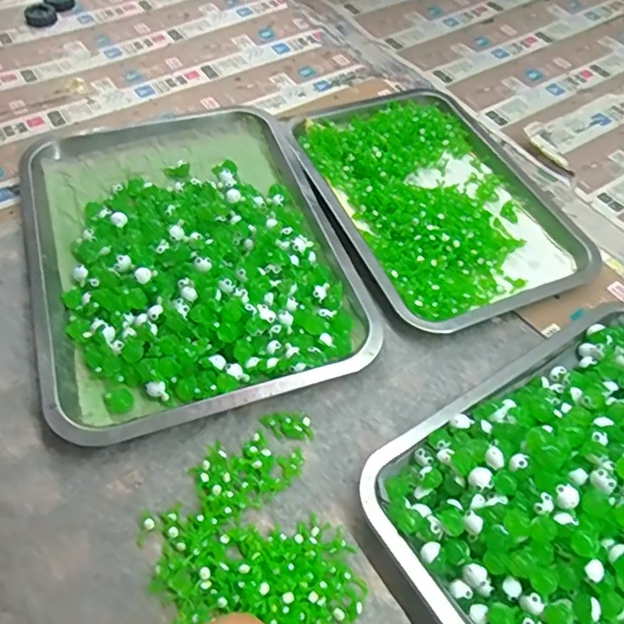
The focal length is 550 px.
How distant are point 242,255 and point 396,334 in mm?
155

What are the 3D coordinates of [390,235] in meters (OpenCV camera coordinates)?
(0.074, -0.072, 0.520)

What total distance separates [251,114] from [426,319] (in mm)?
311

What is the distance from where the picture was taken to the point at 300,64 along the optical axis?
0.70 metres

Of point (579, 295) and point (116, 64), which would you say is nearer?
point (579, 295)

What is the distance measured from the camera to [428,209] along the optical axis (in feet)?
1.71

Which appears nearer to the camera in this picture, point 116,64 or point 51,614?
point 51,614

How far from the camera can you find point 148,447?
15.84 inches

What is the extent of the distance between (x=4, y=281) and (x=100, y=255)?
0.275 feet

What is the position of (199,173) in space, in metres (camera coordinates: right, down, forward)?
(-0.116, -0.143, 0.571)

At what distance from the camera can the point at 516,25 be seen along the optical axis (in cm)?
77.0

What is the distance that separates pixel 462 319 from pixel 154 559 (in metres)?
0.29

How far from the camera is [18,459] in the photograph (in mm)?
392

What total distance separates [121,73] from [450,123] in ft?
1.31

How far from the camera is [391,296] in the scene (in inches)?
18.45

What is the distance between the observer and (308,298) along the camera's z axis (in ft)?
1.56

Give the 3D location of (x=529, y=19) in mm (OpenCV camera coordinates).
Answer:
(306, -413, 781)

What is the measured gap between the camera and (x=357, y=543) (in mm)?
374

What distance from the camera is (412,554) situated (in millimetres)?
359

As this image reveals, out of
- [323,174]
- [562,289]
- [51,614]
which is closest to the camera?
[51,614]

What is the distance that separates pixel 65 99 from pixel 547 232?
54.8 cm

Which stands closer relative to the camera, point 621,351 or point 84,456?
point 84,456

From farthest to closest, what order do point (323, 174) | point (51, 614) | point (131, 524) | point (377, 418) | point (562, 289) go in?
point (323, 174)
point (562, 289)
point (377, 418)
point (131, 524)
point (51, 614)
